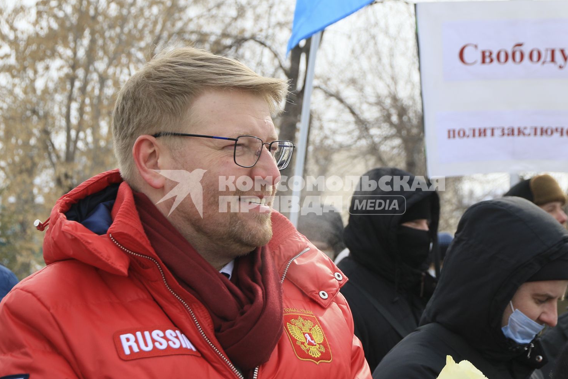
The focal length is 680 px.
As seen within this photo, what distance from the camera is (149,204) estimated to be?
6.87 ft

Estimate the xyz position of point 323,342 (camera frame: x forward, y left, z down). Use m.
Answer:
(2.13, -0.12, 0.48)

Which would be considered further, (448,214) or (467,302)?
(448,214)

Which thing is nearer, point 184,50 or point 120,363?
point 120,363

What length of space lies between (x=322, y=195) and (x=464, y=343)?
12.1m

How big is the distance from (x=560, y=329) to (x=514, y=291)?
1715 millimetres

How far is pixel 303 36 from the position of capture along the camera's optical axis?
5402 millimetres

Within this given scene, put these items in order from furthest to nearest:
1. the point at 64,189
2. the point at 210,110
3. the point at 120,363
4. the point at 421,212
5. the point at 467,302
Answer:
the point at 64,189 > the point at 421,212 > the point at 467,302 > the point at 210,110 > the point at 120,363

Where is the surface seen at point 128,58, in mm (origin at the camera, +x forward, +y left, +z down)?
(13572, 3095, -2602)

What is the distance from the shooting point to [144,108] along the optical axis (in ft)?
7.24

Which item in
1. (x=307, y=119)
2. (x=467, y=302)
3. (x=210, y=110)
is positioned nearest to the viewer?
(x=210, y=110)

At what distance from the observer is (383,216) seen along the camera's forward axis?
14.2ft

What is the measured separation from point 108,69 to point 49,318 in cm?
1237

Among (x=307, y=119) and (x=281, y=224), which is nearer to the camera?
(x=281, y=224)

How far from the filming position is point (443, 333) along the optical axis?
9.00 ft

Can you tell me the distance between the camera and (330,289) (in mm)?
2278

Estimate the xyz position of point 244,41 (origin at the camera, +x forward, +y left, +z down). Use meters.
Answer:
(13.39, 0.77, -2.92)

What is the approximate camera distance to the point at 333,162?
17.5 m

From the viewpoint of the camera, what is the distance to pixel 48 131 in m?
13.9

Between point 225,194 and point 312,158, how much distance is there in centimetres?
1552

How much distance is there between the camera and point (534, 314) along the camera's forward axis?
8.68 ft

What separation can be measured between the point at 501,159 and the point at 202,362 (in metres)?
3.71

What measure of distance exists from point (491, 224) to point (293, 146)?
888mm
